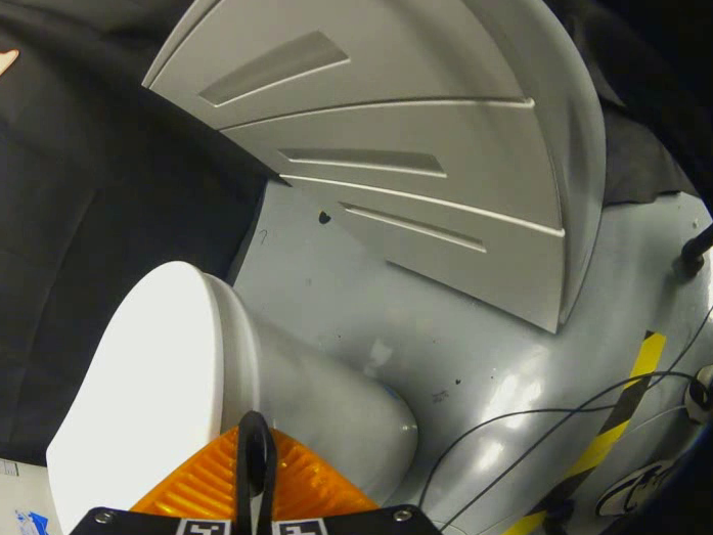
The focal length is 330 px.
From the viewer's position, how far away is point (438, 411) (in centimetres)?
48.2

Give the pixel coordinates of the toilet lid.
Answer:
(146, 391)

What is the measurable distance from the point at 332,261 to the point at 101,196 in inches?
27.35

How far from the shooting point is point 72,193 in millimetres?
664

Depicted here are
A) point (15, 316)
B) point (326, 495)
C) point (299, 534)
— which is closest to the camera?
point (299, 534)

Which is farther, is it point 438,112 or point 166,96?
point 166,96

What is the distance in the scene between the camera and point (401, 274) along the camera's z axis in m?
0.629

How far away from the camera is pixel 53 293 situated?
0.644 meters

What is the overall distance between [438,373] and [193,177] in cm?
97.0

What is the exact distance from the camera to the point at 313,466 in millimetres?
100

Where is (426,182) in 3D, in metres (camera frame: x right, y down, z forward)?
(0.061, -0.080, 0.268)

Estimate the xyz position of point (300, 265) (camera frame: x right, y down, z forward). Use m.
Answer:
(-0.137, -0.006, 0.818)

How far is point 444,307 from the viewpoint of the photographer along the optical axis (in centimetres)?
56.2

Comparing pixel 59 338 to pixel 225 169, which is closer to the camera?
pixel 59 338

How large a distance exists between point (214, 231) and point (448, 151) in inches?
39.91

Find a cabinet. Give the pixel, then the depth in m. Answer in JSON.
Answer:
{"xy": [416, 145], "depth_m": 0.219}

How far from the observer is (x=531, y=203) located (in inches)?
7.89

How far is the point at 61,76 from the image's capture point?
1.784ft

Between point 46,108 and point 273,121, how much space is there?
0.891 meters
